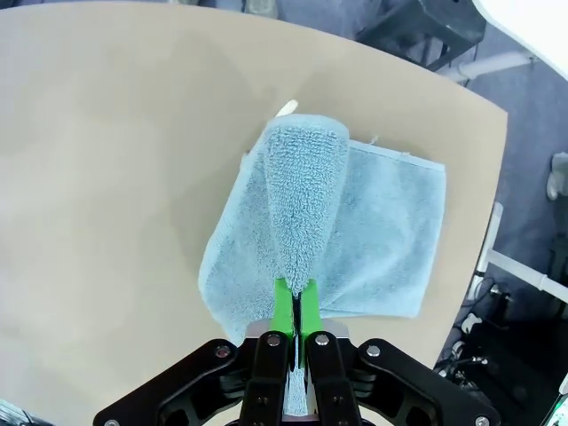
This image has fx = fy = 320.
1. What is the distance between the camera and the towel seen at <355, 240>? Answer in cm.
30.8 centimeters.
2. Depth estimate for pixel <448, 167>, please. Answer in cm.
33.1 centimeters.
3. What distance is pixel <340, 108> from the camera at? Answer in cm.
30.5 centimeters.
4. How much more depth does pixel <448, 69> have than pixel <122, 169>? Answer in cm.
50.6 centimeters.
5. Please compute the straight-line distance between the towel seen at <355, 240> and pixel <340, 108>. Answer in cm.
13.2 centimeters.
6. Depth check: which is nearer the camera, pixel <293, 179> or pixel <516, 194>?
Pixel <293, 179>.
